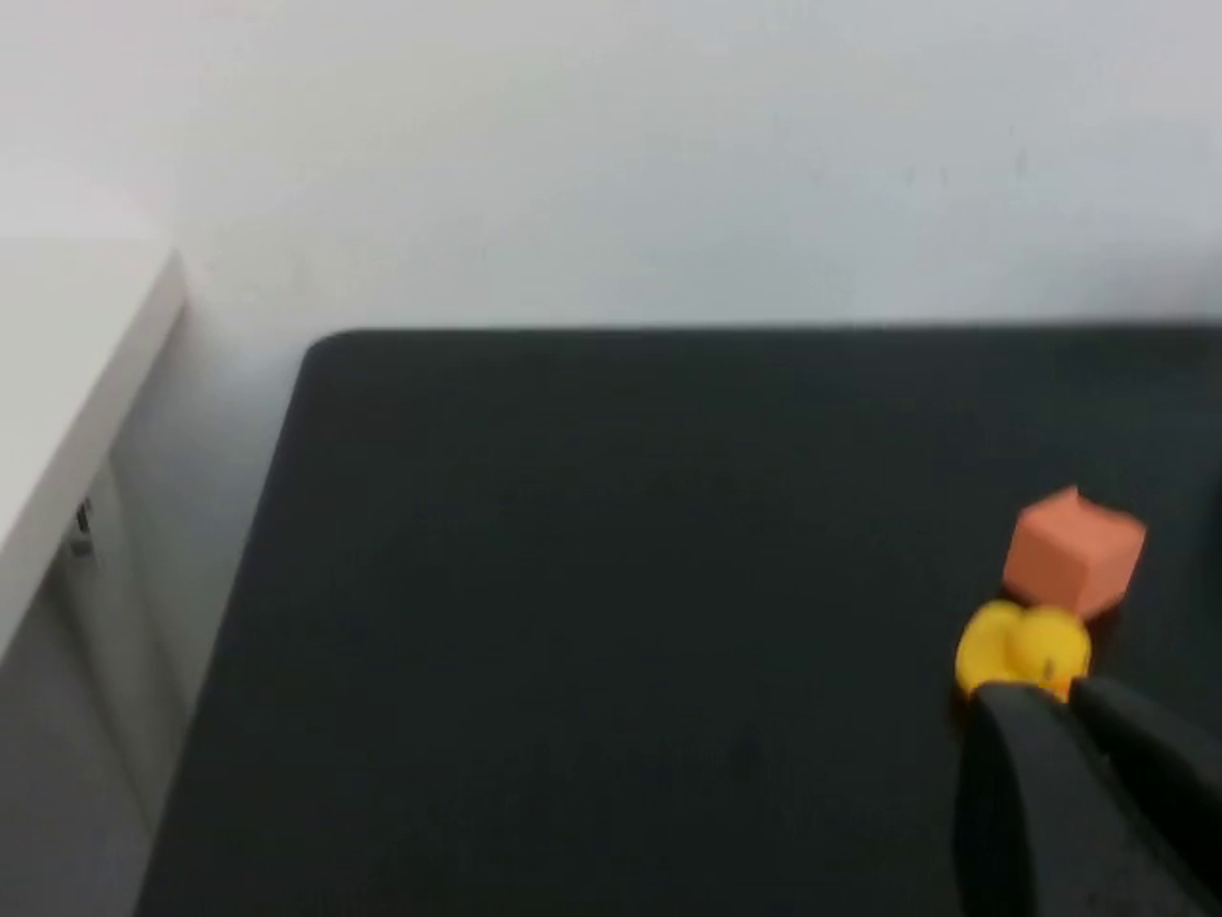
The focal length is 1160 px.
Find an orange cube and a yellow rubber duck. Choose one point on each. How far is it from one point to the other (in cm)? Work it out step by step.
Orange cube: pixel (1075, 549), depth ≈ 48.4 cm
Yellow rubber duck: pixel (1007, 644), depth ≈ 45.3 cm
Gap across the image ≈ 5.2 cm
Depth gap = 48.4 − 45.3 = 3.1 cm
Distance = √(gap across the image² + depth gap²) = √(5.2² + 3.1²) = 6.1 cm
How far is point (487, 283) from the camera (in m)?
0.713
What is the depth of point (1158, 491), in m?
0.571
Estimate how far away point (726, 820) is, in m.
0.402
